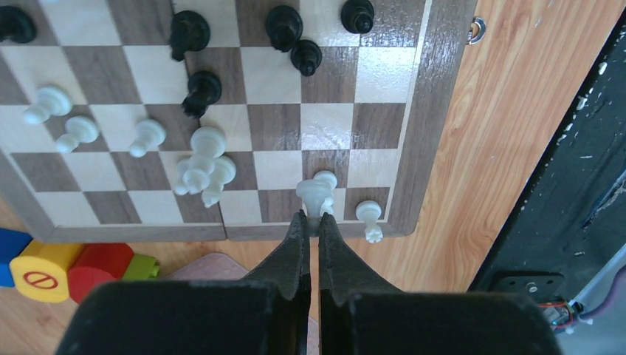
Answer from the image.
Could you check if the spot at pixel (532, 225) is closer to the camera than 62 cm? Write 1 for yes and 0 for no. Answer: 1
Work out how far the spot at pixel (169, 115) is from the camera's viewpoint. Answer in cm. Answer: Around 17.9 cm.
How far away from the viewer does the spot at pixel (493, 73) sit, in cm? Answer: Roughly 19.8 cm from the viewpoint.
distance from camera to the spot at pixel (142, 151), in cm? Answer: Its depth is about 16.7 cm.
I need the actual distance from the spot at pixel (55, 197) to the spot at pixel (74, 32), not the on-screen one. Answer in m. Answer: Somewhere around 0.119 m.
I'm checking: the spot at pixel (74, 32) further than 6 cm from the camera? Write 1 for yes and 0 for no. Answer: 1
